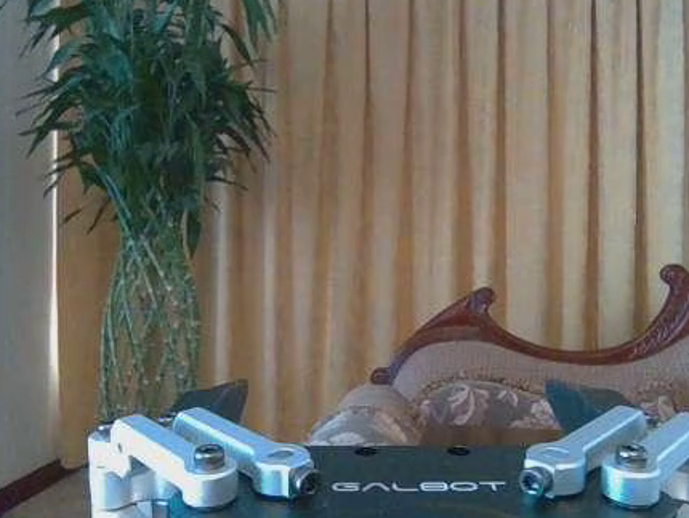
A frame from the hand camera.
[request] Order the point at column 210, row 236 and the point at column 221, row 20 by distance to the camera: which is closest?
A. the point at column 221, row 20
B. the point at column 210, row 236
[reply] A
[request] What distance separates the point at column 494, row 40 from the point at column 383, row 430?
A. 5.3 ft
B. 8.5 ft
[reply] A
[request] Range to the point at column 383, row 430?
A. 4.9 ft
B. 7.9 ft
[reply] A
[request] From where this photo was taken, how far away is the point at column 484, row 212?
A. 24.0 ft
B. 13.8 ft
C. 7.9 ft
D. 4.6 ft
[reply] C
[request] depth from camera for the point at column 372, row 339
A. 4.2 ft
B. 8.3 ft
[reply] B
[request] need distance the point at column 210, row 236 to the point at column 221, row 20
A. 1.3 ft
B. 1.9 ft
C. 2.9 ft
D. 0.9 ft
[reply] C
